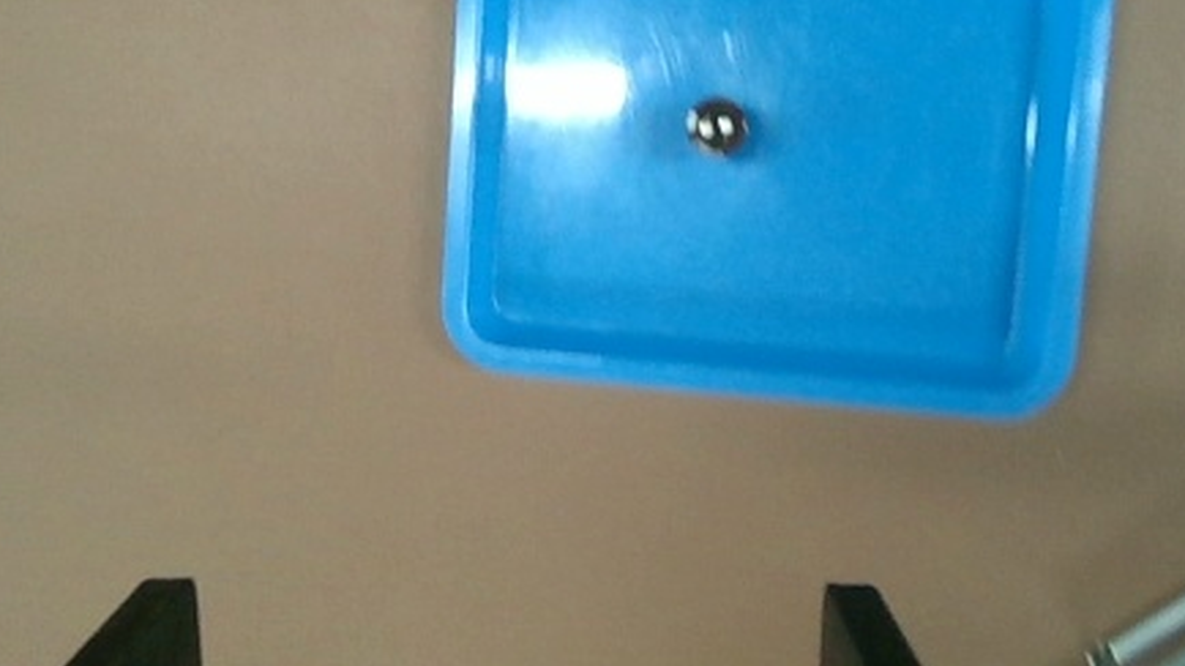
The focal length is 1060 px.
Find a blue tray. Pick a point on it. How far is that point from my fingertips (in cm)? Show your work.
Where the fingertips would meet: pixel (510, 643), depth ≈ 16.4 cm
Blue tray: pixel (886, 61), depth ≈ 56.7 cm
Ahead = object depth - fingertip depth = 56.7 - 16.4 = 40.3 cm
Right of the fingertips ≈ 17.6 cm
Down from the fingertips ≈ -16.0 cm
Distance = √(ahead² + right² + down²) = √(40.3² + 17.6² + (-16.0)²) = 46.8 cm
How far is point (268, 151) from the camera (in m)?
0.62
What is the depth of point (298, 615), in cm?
64.0
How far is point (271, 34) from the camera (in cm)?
61.2
